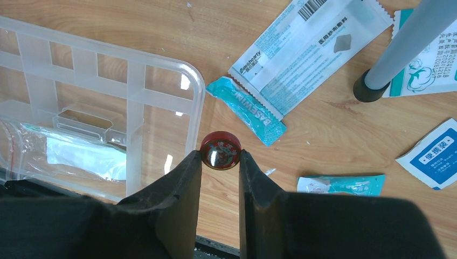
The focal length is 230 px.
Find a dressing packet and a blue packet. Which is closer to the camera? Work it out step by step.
Dressing packet: at (323, 29), depth ≈ 16.1 cm
Blue packet: at (269, 129), depth ≈ 19.8 cm
Comparison: 16.1 < 19.8
Closer: dressing packet
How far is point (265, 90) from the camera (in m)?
0.186
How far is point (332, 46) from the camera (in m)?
0.164
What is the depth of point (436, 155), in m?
0.186
